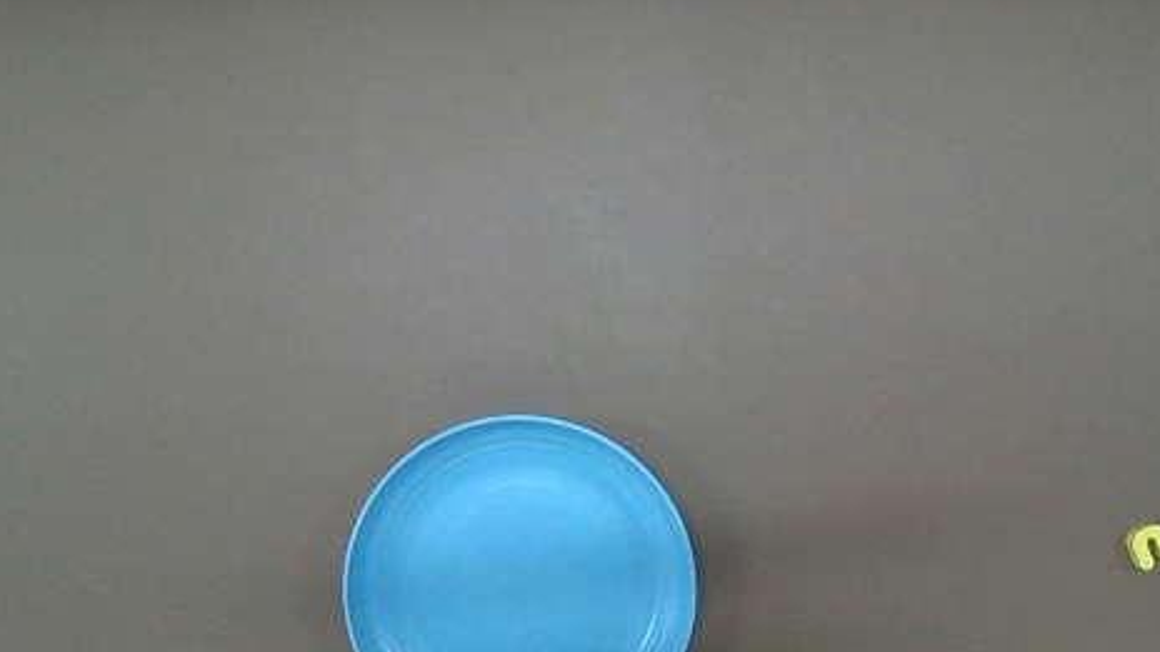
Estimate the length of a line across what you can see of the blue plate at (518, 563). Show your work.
Real span ≈ 19.9 cm
Opposite edges: (343, 590), (696, 590)
Apparent span = 696 − 343 = 353 px
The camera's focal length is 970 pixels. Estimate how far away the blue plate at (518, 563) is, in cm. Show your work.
Depth = focal length × real span / apparent span = 970 × 19.9 / 353 = 54.7 cm
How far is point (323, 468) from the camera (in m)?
0.563
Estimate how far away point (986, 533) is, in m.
0.570
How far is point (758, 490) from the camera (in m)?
0.567
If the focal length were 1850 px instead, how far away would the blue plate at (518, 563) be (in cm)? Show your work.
Depth = focal length × real span / apparent span = 1850 × 19.9 / 353 = 104.3 cm
